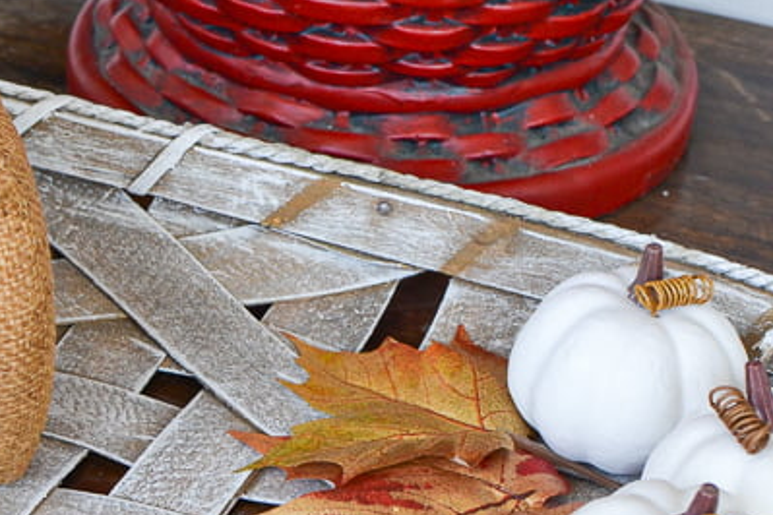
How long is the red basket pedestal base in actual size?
22.4 centimeters
